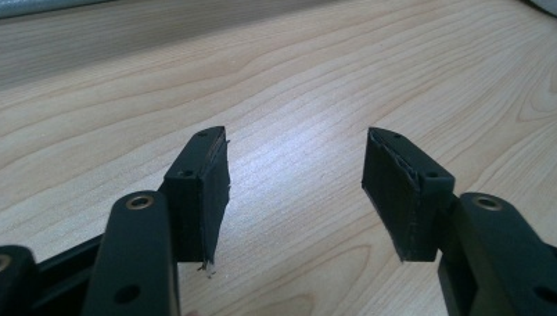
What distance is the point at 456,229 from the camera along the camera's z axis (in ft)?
0.23

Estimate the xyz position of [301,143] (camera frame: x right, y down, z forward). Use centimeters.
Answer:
(1.3, -0.8, 16.8)

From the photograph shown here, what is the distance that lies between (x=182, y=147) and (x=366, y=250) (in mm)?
104

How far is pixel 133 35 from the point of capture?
171 millimetres

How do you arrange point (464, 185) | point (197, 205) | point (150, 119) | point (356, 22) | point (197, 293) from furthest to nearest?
1. point (356, 22)
2. point (464, 185)
3. point (150, 119)
4. point (197, 293)
5. point (197, 205)

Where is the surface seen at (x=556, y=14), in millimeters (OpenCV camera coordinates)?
(309, -160, 334)

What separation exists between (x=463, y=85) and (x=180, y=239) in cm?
24.5

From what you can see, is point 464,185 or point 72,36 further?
point 464,185

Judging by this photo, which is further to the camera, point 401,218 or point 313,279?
point 313,279

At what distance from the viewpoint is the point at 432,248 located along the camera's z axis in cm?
8.3

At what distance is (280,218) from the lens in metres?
0.14

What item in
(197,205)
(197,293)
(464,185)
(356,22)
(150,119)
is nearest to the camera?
(197,205)

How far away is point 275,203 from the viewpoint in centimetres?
14.8

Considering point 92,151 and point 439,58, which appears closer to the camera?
point 92,151

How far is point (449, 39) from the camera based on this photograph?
26.1 centimetres

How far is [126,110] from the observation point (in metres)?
0.15

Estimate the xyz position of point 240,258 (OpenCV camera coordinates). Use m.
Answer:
(-0.017, 0.044, 0.132)

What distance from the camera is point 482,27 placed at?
28.8cm

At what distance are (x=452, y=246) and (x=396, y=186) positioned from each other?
22 mm

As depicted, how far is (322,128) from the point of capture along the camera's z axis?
17.7 cm

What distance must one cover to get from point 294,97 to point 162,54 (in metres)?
0.08

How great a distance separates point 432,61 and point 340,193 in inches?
6.05

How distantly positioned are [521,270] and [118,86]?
170 millimetres
